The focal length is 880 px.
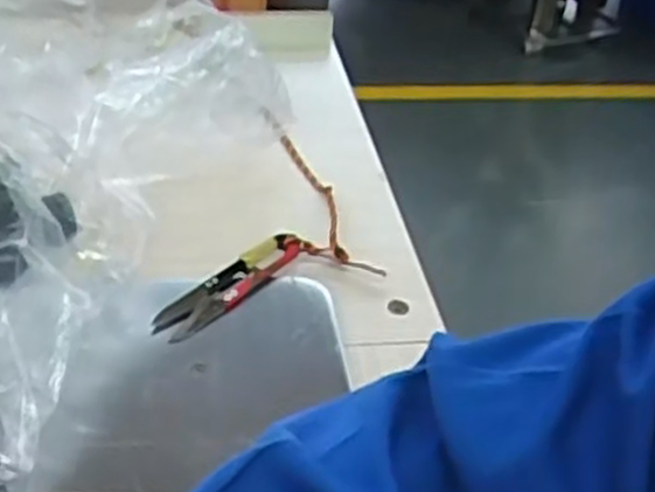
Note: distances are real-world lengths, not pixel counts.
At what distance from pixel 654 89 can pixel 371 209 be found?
229.7cm

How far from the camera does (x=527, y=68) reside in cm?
257.8

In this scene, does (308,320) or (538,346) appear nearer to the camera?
(538,346)

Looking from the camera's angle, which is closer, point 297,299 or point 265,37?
point 297,299

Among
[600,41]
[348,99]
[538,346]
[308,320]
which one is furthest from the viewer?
[600,41]

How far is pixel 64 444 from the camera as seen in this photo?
1.393 feet

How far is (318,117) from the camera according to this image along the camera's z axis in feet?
2.15

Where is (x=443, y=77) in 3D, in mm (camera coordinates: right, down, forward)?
(329, -480, 2518)

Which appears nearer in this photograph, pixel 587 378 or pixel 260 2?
pixel 587 378

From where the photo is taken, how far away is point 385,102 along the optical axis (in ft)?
7.66

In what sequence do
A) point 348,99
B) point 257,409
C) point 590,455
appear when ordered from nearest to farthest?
point 590,455, point 257,409, point 348,99

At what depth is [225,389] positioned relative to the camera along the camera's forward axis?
1.430ft

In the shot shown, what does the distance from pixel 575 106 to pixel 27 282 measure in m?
2.27

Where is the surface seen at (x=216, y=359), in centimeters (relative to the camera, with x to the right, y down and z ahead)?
(-5.7, 5.8, 44.9)

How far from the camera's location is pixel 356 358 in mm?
473

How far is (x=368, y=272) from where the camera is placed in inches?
20.44

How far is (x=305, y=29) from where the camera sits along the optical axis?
747 mm

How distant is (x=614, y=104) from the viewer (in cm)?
253.1

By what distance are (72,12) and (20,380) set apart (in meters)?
0.24

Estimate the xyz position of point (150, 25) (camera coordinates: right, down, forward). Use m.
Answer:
(-0.118, -0.147, 0.571)

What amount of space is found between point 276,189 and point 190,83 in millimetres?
91

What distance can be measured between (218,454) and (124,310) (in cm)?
15.1

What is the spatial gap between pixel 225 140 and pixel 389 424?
0.30 metres
